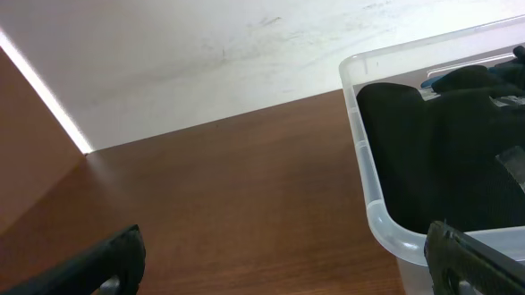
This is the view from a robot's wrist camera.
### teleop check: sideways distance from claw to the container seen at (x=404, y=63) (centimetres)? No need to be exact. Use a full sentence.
Taken left-right from the claw, the container seen at (x=404, y=63) is located 14 centimetres to the right.

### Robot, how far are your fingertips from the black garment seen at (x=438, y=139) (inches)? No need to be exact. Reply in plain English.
Straight-line range from the fingertips to the black garment seen at (x=438, y=139): 5 inches.

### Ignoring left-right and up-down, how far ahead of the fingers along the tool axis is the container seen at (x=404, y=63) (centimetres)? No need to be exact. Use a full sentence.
Counting only the direction the gripper points, the container seen at (x=404, y=63) is ahead of the jaw tips by 28 centimetres.

